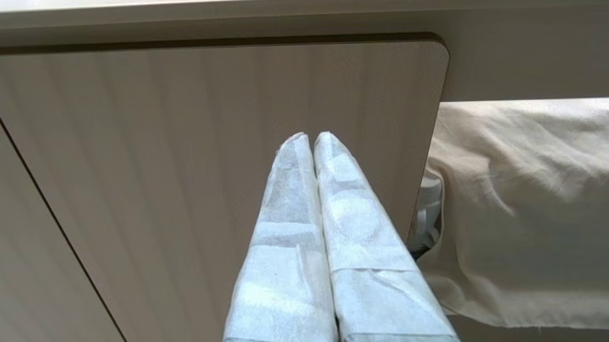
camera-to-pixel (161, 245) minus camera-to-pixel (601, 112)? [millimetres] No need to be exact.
-172 mm

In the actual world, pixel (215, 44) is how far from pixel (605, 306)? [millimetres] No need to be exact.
704 mm

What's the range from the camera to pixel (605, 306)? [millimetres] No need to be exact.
726 mm

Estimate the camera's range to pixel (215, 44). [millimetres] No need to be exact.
378 mm

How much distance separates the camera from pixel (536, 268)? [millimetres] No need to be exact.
736 mm

